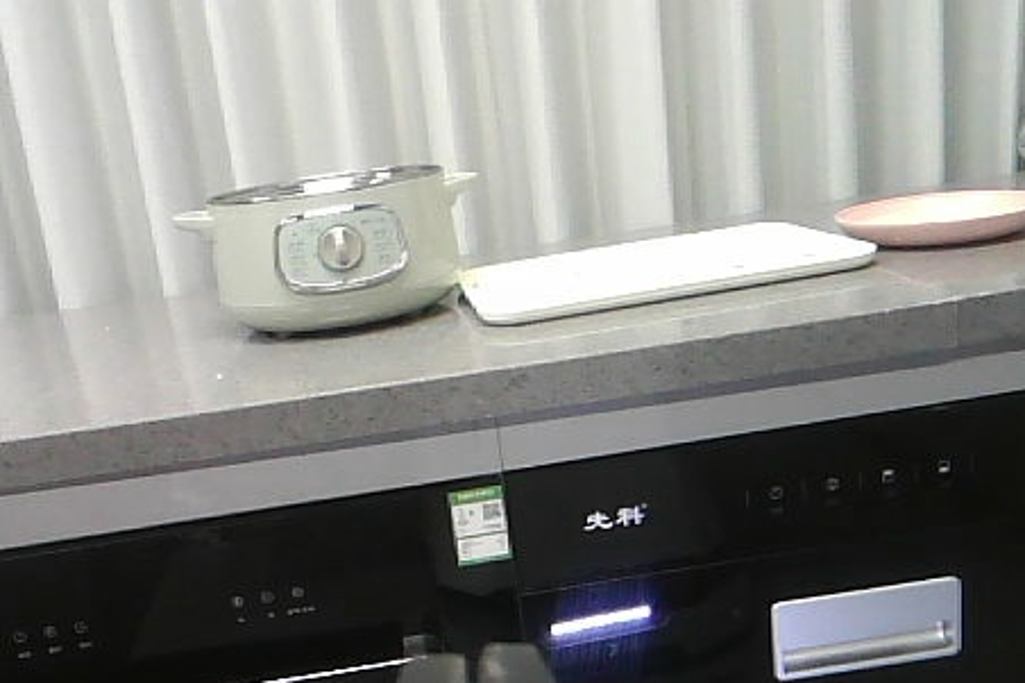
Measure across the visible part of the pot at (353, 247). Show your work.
Actual size ≈ 23.1 cm
Endpoints: (216, 270), (455, 230)
Size in pixels = √((455 - 216)² + (270 - 230)²) = 242 px
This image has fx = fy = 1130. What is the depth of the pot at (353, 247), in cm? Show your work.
Distance from the camera = focal length · actual size / size in pixels = 1130 · 23.1 / 242 = 107.9 cm
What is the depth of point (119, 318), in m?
1.338
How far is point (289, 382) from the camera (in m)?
0.909
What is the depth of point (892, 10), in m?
1.440
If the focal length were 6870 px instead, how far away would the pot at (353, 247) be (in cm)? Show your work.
Distance from the camera = focal length · actual size / size in pixels = 6870 · 23.1 / 242 = 655.8 cm
